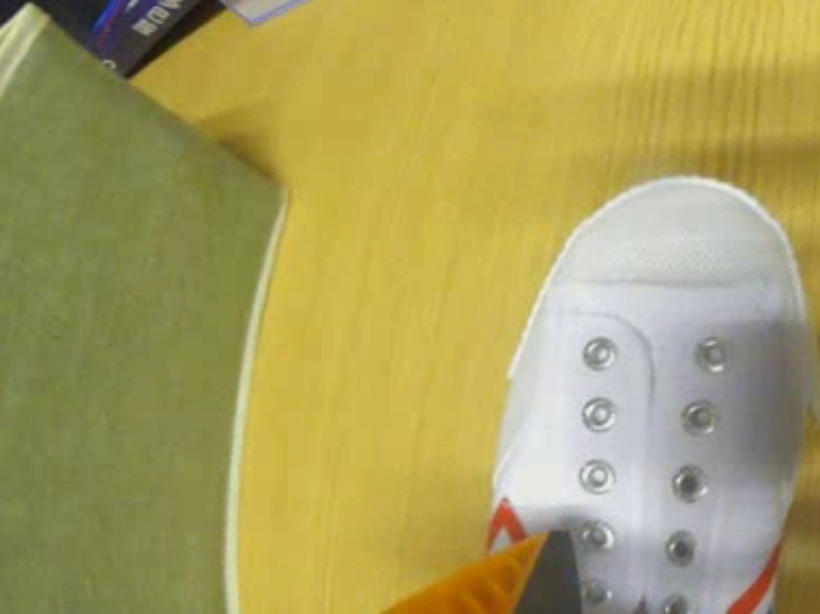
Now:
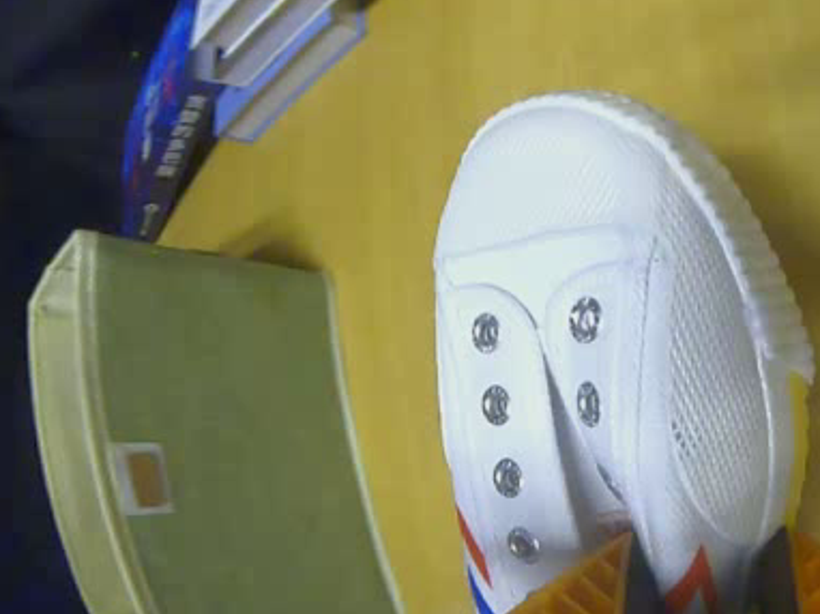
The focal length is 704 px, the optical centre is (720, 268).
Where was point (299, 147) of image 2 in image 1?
[313, 41]
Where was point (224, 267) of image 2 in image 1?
[172, 129]
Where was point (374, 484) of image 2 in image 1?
[241, 464]
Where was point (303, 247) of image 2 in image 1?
[270, 152]
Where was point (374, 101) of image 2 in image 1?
[423, 17]
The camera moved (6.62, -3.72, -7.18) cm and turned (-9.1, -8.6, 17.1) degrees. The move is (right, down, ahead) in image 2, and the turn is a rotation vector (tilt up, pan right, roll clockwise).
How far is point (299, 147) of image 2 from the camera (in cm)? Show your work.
Match in image 1: (313, 41)
Lens distortion: too large to triangulate
Depth by eye: about 43.8 cm
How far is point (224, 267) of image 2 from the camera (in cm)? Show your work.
Match in image 1: (172, 129)
Lens distortion: too large to triangulate
Depth by eye: about 32.5 cm
